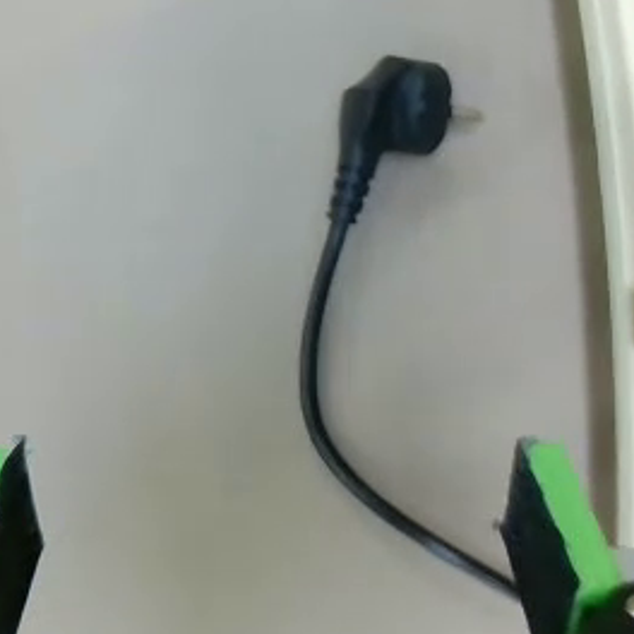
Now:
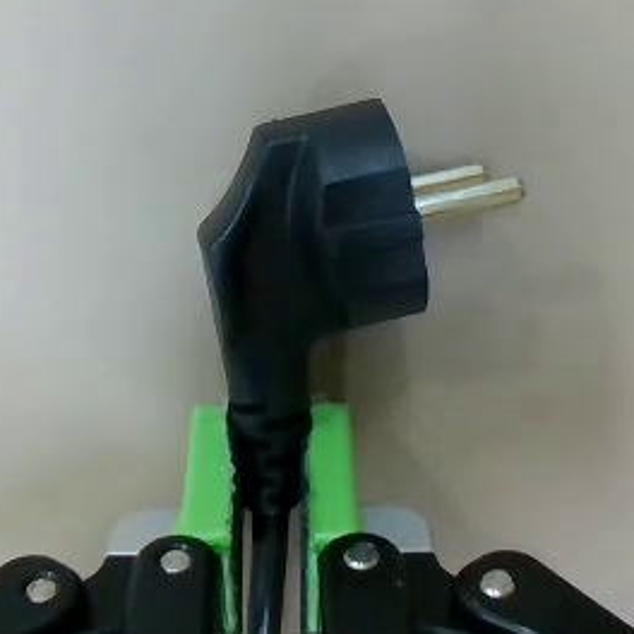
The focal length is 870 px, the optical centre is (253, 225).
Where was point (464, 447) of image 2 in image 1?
[441, 209]
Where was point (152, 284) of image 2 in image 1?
[291, 126]
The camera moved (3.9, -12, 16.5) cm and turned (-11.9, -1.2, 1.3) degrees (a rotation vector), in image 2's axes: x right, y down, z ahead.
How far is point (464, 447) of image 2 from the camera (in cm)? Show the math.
Match in image 1: (441, 209)
Lens distortion: too large to triangulate
Estimated depth: about 16.1 cm
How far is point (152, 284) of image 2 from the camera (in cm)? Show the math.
Match in image 1: (291, 126)
Lens distortion: small
Corrected for the turn = (291, 126) rotated by (11.9, 1.2, -1.3) degrees = (307, -66)
Disparity in y = -66 - 284 = -350 px
Pixels from centre = -66 - 225 = -291 px
Depth = (focal length * move down - pixels from centre * move ahead) / disparity = (870 * (-12) - (-291) * 16.5) / (-350) = (-10440 - (-4801.5)) / (-350) = -5638.5 / (-350) = 16.1 cm
